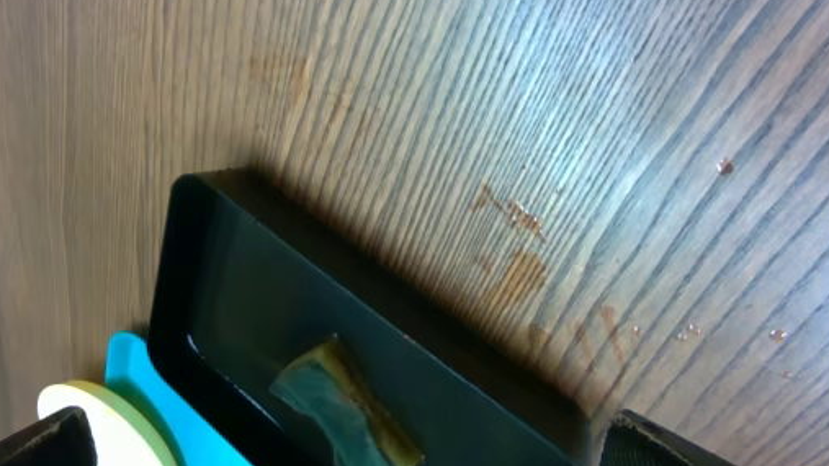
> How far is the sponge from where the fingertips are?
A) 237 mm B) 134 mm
A
